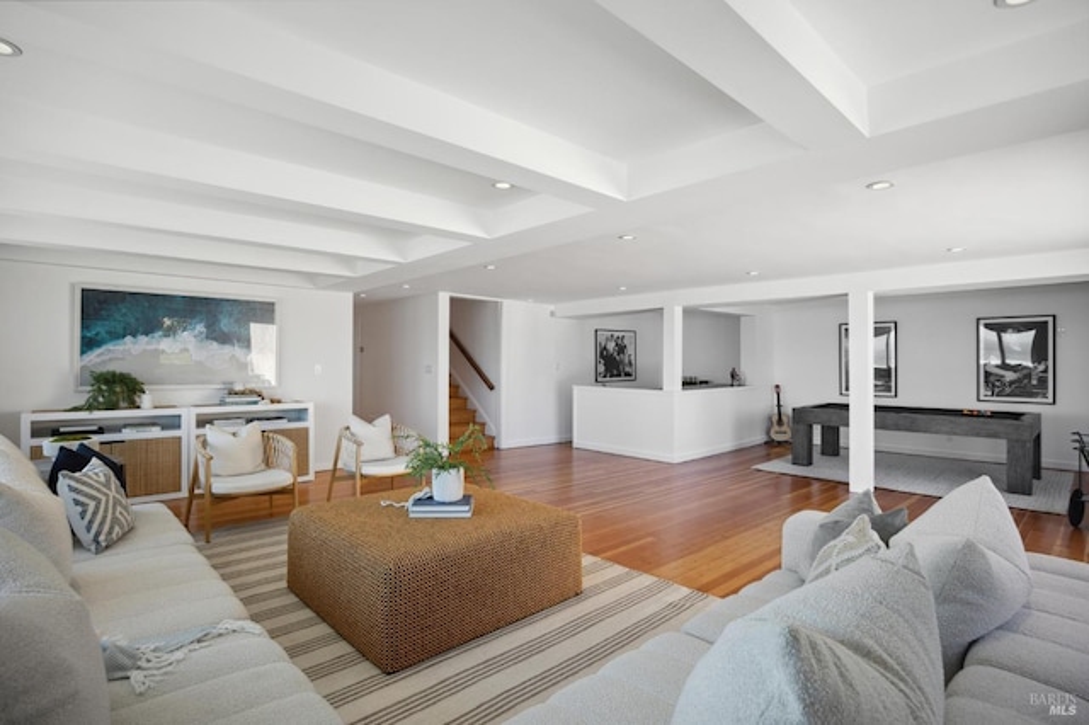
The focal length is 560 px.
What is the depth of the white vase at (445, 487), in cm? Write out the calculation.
Edges: (447, 468), (447, 503)
Actual span ~ 19.0 cm
Apparent span = 503 - 468 = 35 px
Depth = focal length * actual span / apparent span = 560 * 19.0 / 35 = 304.0 cm
